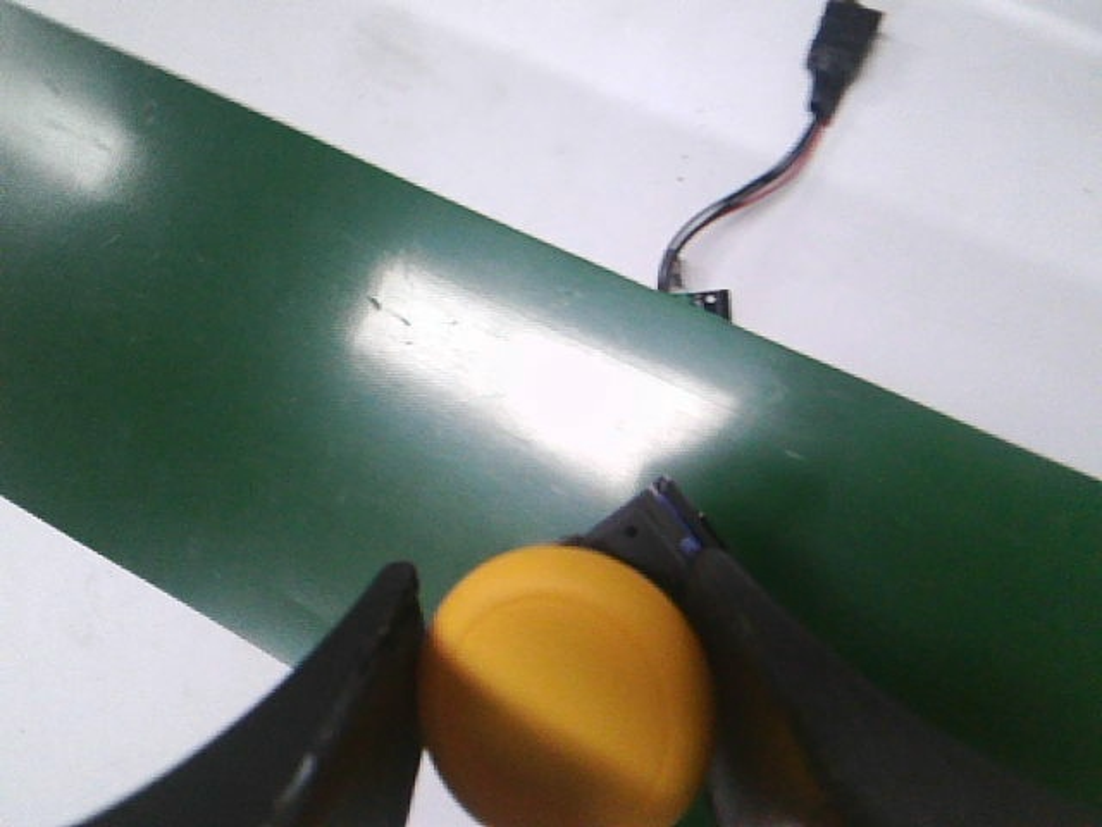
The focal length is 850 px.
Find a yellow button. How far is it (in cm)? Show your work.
Position in the image: (563, 679)
Edge pixels: (420, 686), (710, 686)
Span in pixels = 710 - 420 = 290 px
True span ≈ 3.4 cm
Distance = focal length * true span / span in pixels = 850 * 3.4 / 290 = 10.0 cm
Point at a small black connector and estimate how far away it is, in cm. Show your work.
Position in the image: (848, 26)
Edge pixels: (810, 50), (858, 69)
Span in pixels = sqrt((858 - 810)^2 + (69 - 50)^2) = 52 px
True span ≈ 1.8 cm
Distance = focal length * true span / span in pixels = 850 * 1.8 / 52 = 29.4 cm
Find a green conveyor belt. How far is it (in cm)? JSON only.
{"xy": [288, 371], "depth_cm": 26.3}
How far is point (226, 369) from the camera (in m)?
0.268
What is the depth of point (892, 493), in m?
0.226
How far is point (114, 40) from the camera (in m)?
0.366
